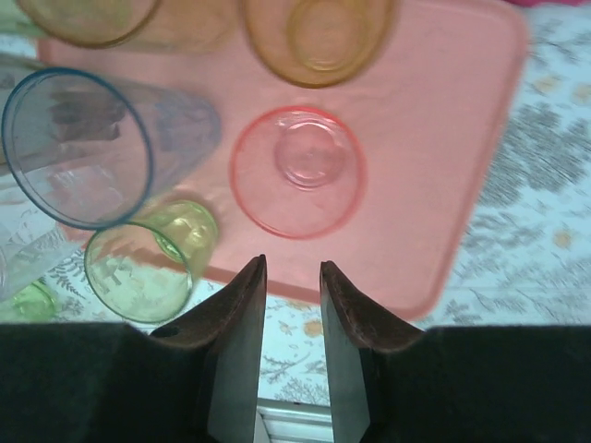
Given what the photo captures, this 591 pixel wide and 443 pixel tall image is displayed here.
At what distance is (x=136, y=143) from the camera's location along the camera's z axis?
19.1 centimetres

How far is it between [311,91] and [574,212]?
24.0 cm

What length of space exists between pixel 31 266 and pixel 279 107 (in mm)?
318

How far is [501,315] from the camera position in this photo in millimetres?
337

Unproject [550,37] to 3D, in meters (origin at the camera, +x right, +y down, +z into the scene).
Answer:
(0.184, -0.133, 0.261)

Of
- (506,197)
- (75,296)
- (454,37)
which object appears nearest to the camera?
(454,37)

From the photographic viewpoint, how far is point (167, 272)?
1.009ft

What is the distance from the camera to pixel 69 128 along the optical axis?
206 millimetres

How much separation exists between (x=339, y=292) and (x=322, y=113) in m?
0.220

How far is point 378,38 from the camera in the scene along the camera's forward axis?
0.273 meters

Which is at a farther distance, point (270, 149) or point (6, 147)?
point (270, 149)

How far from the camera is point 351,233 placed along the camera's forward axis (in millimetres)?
327

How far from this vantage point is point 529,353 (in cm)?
3.4

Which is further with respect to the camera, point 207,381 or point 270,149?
point 270,149

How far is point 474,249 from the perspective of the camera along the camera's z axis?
32.0 cm

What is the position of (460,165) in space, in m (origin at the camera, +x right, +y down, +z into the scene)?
(0.133, -0.044, 0.296)

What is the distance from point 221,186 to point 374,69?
16.3 centimetres
